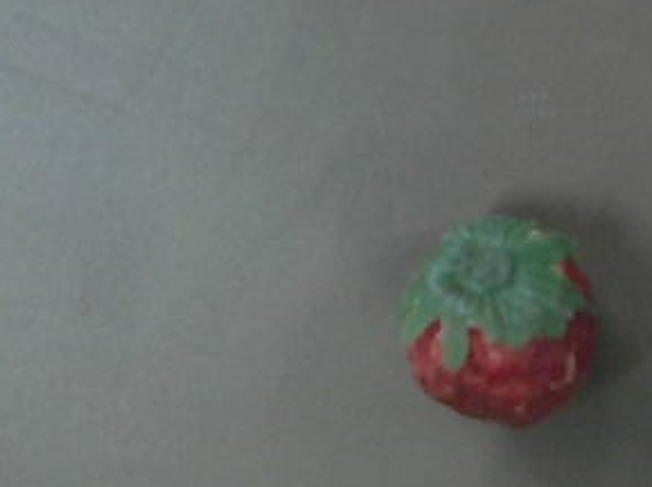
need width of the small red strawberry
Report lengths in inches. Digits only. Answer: 1.2
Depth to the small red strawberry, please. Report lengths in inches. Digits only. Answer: 6.1
